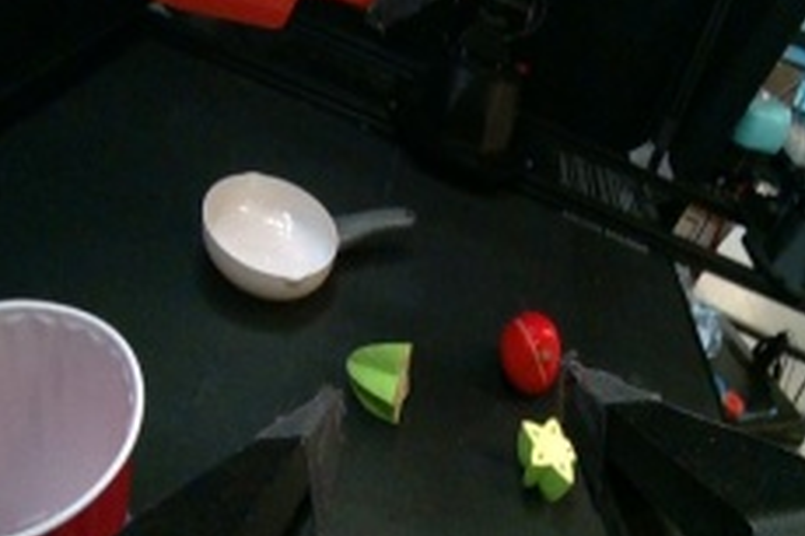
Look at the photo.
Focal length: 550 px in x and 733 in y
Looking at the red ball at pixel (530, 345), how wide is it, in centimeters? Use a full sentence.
The red ball at pixel (530, 345) is approximately 5.0 centimeters in width.

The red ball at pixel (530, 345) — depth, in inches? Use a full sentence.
Along the camera's viewing axis, the red ball at pixel (530, 345) is 19.2 inches out.

